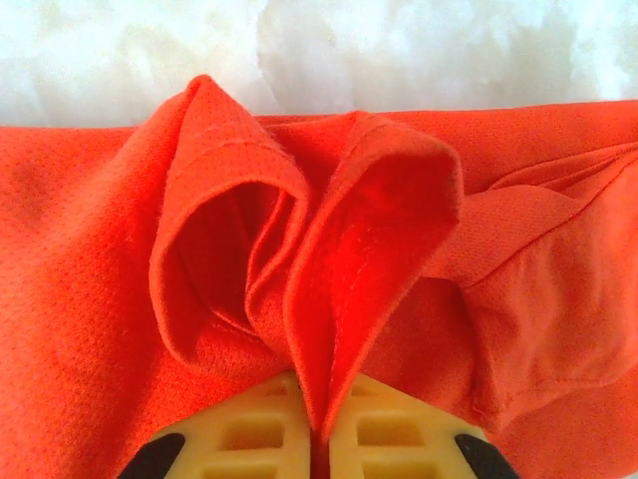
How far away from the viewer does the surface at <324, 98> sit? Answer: 0.127 meters.
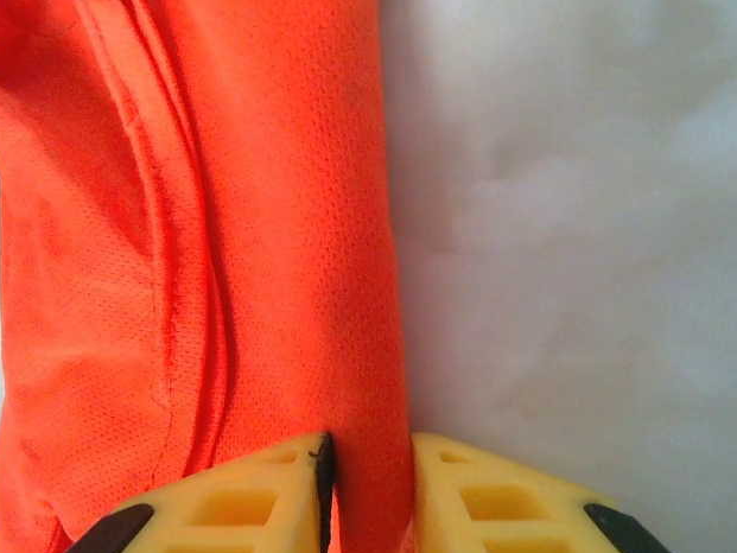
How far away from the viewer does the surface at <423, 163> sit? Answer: 0.096 meters.
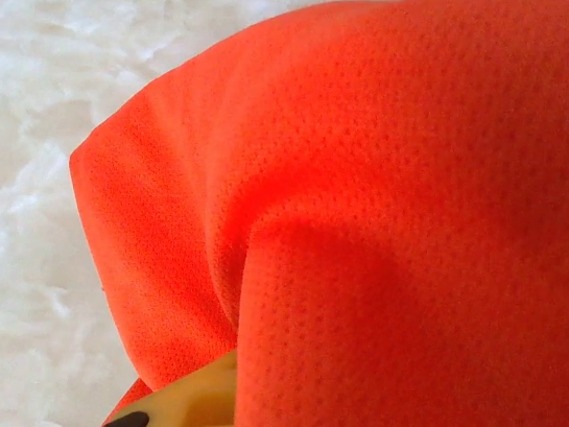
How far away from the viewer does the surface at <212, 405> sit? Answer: 0.068 meters.
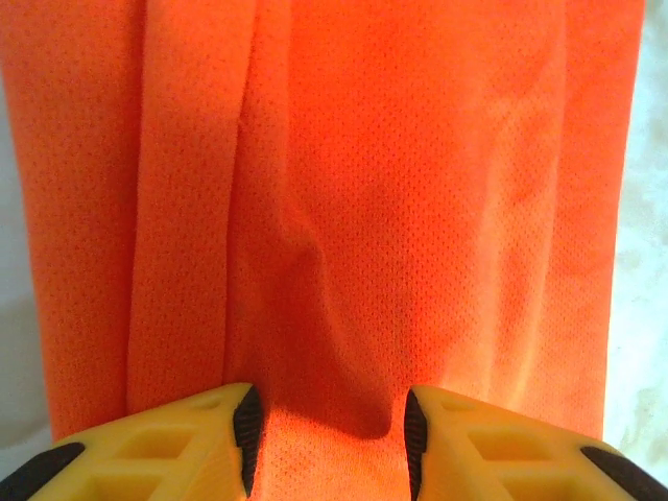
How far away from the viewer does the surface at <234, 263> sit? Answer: 0.089 meters.
